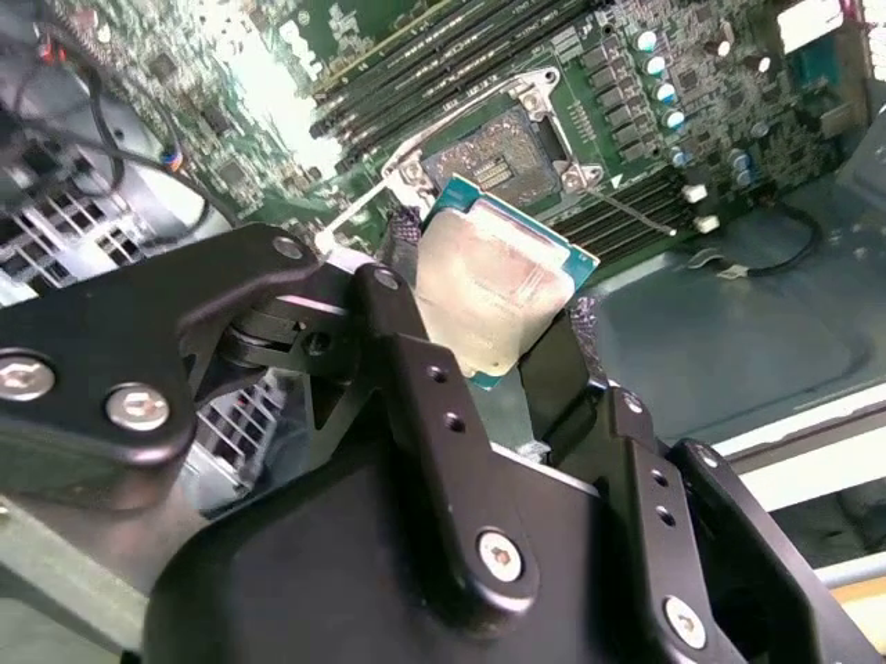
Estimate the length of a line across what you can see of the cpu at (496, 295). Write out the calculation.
Actual size ≈ 4.2 cm
Edges: (417, 247), (547, 327)
Size in pixels = √((547 - 417)² + (327 - 247)²) = 153 px
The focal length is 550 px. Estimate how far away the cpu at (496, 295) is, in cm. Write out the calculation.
Depth = focal length × actual size / size in pixels = 550 × 4.2 / 153 = 15.1 cm
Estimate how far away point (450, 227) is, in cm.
13.5
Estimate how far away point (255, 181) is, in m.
0.301
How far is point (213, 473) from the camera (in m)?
0.313
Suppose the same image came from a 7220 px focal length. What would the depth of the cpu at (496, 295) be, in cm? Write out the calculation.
Depth = focal length × actual size / size in pixels = 7220 × 4.2 / 153 = 198.2 cm
